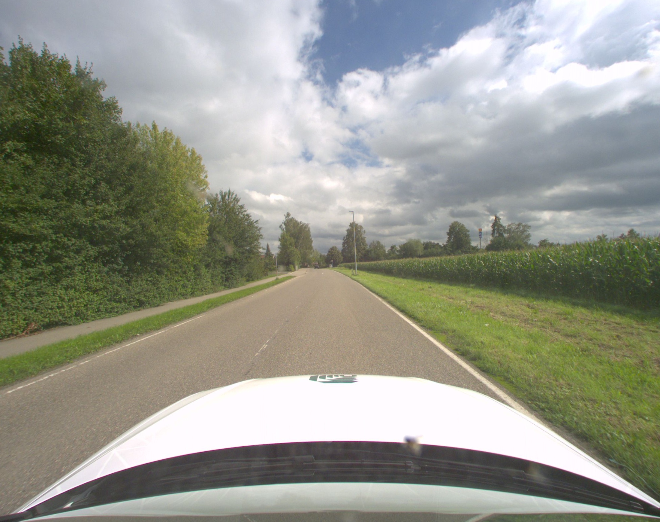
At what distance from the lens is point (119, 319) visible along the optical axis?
11.6 meters

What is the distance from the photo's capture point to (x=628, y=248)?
8841 millimetres

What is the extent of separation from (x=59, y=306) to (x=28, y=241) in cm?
242

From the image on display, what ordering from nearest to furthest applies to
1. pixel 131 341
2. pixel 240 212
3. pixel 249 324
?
1. pixel 131 341
2. pixel 249 324
3. pixel 240 212

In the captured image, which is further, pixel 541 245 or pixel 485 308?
pixel 541 245

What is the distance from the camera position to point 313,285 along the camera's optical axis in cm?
2168

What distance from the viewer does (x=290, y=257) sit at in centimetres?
7060

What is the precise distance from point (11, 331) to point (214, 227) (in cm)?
1614

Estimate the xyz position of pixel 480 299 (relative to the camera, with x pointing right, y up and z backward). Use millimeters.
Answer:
(5659, -1416, -10938)

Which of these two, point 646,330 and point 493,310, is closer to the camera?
point 646,330

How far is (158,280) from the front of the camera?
634 inches

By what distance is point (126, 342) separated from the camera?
6.20 metres

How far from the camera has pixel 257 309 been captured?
1018 centimetres

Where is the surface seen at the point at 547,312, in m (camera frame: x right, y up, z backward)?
(5.93, -1.40, -7.94)

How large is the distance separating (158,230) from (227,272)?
47.9 ft

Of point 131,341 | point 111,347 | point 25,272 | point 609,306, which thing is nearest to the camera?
point 111,347

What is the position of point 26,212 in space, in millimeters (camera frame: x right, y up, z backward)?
(-9662, 1518, -9234)

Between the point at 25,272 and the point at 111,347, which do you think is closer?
the point at 111,347

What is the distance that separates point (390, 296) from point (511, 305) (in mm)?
4514

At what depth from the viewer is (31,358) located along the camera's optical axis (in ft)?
16.1

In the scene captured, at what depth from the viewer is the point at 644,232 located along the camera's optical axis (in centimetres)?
917

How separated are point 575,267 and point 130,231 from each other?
17538 millimetres

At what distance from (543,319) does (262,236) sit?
1080 inches
